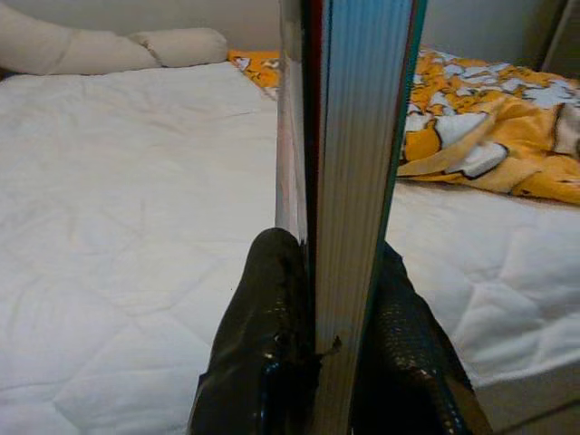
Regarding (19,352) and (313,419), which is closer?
(313,419)

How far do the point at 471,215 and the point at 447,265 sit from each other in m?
0.11

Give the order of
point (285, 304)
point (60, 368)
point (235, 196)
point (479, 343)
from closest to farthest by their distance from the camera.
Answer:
point (285, 304)
point (60, 368)
point (479, 343)
point (235, 196)

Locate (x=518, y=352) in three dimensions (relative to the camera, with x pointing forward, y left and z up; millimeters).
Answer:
(424, -268, -163)

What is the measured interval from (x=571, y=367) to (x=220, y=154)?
581 mm

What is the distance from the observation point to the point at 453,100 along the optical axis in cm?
84.7

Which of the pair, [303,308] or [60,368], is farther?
[60,368]

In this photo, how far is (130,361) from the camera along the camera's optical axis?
32.2cm

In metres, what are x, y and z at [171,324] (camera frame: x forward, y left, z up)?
(0.346, 0.111, -0.106)

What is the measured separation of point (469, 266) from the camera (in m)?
0.43

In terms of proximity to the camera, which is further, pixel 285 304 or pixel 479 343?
pixel 479 343

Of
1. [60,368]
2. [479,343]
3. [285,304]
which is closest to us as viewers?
[285,304]

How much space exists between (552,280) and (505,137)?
0.27 m

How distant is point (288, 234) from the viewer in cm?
8.4

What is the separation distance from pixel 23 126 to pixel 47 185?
0.991ft

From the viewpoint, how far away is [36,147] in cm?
65.4

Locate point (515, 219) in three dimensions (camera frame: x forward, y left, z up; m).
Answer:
(0.494, -0.307, -0.009)

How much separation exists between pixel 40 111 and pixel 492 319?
946 millimetres

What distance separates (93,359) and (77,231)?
0.19 metres

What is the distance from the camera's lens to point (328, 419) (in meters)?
0.07

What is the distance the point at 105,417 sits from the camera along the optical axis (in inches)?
11.93

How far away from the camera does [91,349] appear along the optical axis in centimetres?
32.2

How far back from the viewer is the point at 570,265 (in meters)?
0.46
